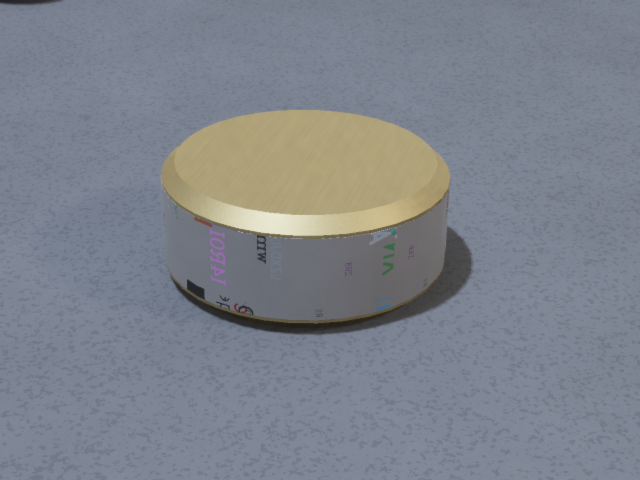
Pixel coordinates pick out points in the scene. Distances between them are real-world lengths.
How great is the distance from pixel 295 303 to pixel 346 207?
3.0 cm

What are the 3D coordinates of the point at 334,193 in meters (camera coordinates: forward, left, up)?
(0.326, -0.004, 0.013)

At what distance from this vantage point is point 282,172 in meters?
0.34

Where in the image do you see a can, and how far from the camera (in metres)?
[305, 217], 0.314 metres

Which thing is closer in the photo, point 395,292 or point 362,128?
point 395,292

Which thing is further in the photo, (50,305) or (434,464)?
(50,305)

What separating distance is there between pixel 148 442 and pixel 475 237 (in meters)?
0.14

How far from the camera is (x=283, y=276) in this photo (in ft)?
1.04

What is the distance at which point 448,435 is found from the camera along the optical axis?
0.943 feet

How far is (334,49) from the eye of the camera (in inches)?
21.56

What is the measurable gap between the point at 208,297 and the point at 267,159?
0.04 m

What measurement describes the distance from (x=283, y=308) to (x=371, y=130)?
2.90 inches

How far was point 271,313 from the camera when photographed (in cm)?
32.4

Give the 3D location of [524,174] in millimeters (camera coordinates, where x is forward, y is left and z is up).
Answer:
(426, -73, 23)

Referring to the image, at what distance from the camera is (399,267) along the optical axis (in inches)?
12.88

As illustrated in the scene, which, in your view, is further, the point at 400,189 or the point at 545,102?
the point at 545,102

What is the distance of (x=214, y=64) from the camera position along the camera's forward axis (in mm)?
526

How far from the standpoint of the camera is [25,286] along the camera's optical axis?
13.71 inches
